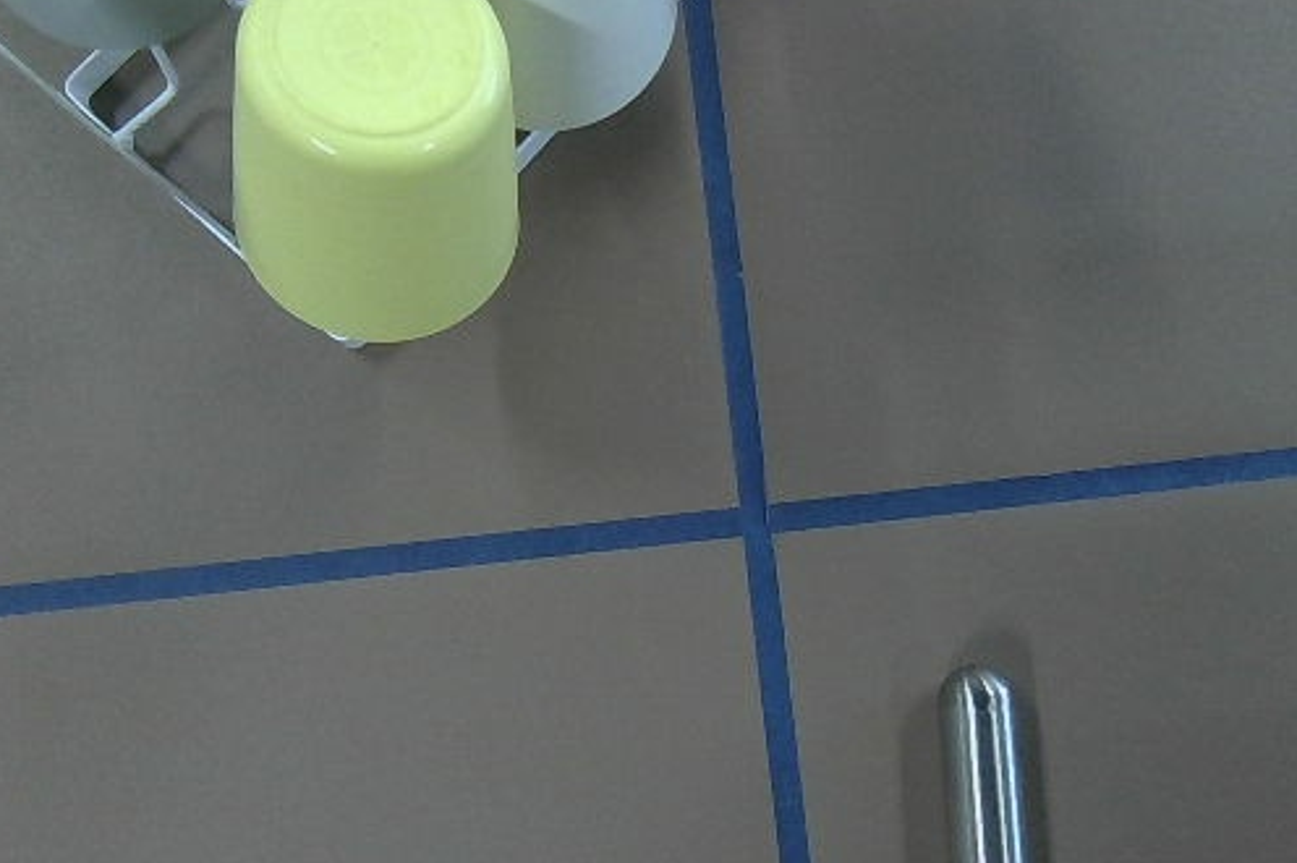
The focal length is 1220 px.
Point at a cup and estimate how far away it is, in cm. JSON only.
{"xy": [375, 168], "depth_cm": 25.8}
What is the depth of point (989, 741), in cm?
38.5
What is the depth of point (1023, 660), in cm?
40.2
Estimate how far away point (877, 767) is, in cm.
39.9
